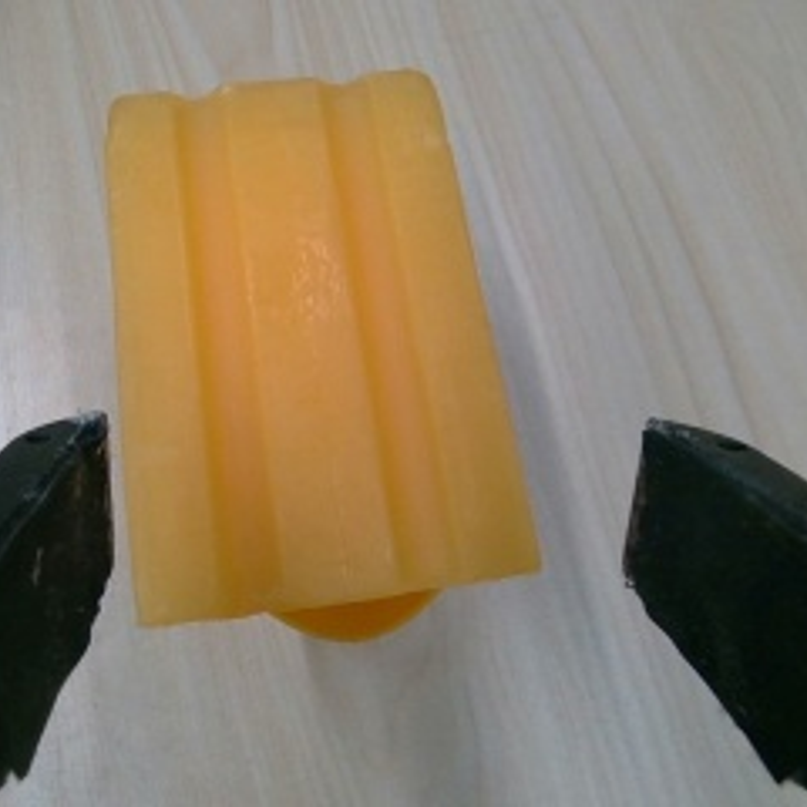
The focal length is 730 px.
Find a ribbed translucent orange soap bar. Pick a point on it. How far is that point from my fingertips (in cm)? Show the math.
Where the fingertips would meet: pixel (355, 445), depth ~ 11.2 cm
Ribbed translucent orange soap bar: pixel (327, 492), depth ~ 13.0 cm
Ahead = object depth - fingertip depth = 13.0 - 11.2 = 1.8 cm
Right of the fingertips ~ -0.4 cm
Down from the fingertips ~ 0.9 cm
Straight-line distance = sqrt(ahead**2 + right**2 + down**2) = sqrt(1.8**2 + (-0.4)**2 + 0.9**2) = 2.1 cm
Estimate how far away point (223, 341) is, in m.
0.14
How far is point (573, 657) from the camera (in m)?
0.20
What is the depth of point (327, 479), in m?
0.13
